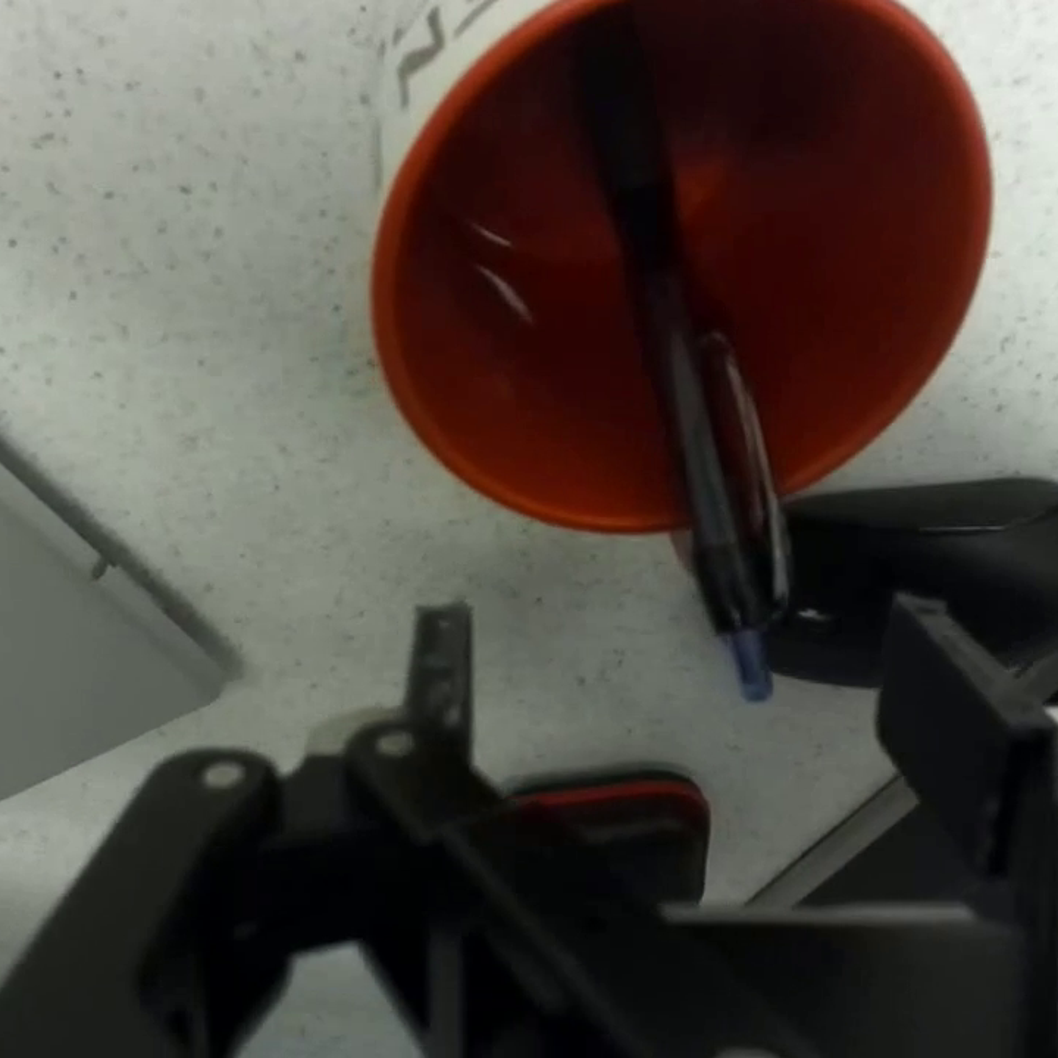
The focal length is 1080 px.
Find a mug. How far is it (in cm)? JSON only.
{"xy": [825, 130], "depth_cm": 17.3}
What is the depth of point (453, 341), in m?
0.176
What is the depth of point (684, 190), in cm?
21.5
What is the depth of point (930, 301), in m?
0.150
